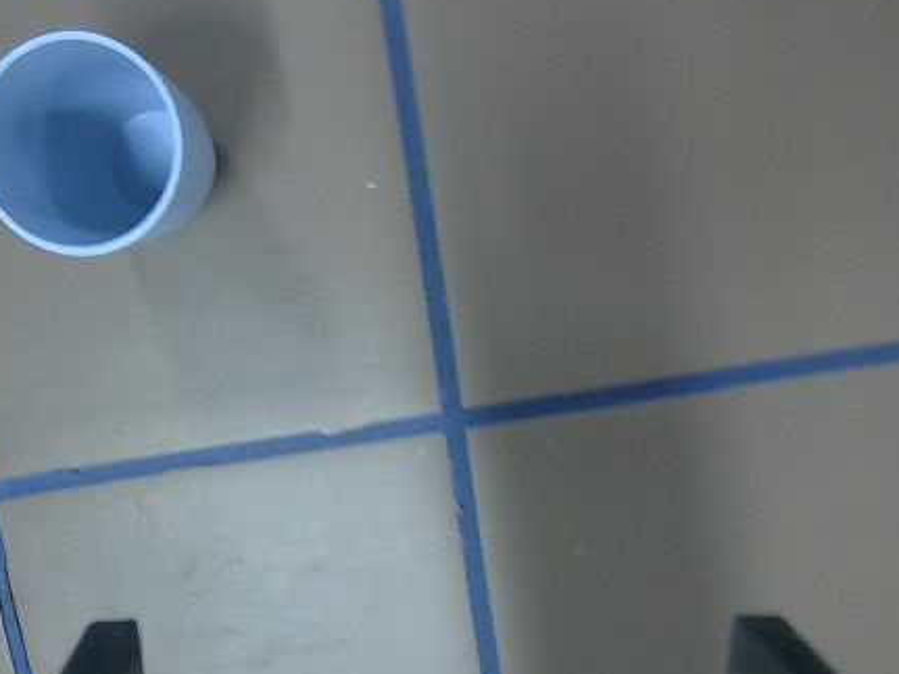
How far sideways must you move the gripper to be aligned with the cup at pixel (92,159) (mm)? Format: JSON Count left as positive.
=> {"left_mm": 140}
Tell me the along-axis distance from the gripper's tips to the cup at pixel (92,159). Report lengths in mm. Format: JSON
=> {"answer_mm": 302}
